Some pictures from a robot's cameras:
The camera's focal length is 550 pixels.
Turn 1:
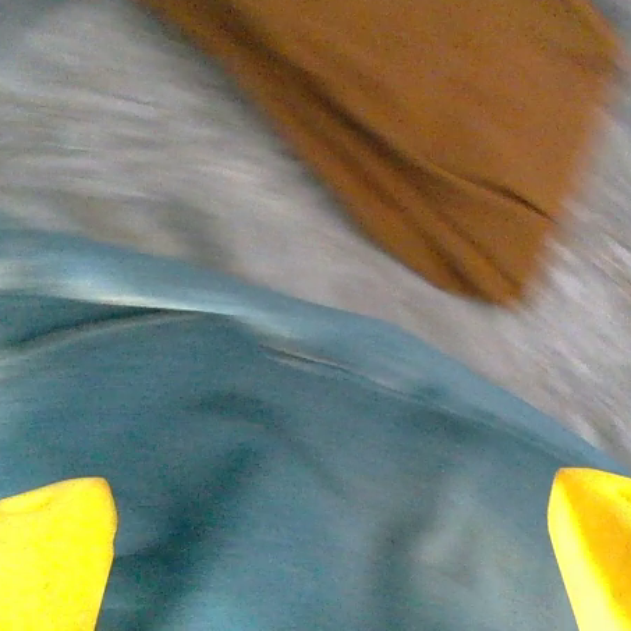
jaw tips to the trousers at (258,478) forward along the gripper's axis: 152 millimetres
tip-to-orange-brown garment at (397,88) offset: Right 42 millimetres; up 44 millimetres; forward 285 millimetres
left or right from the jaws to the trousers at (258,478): Left
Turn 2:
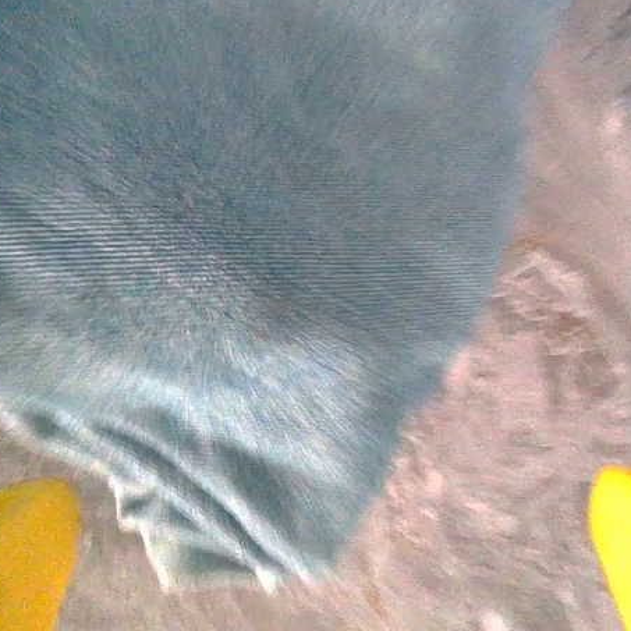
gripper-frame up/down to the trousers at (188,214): Up 39 millimetres
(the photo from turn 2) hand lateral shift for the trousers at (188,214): Left 28 millimetres
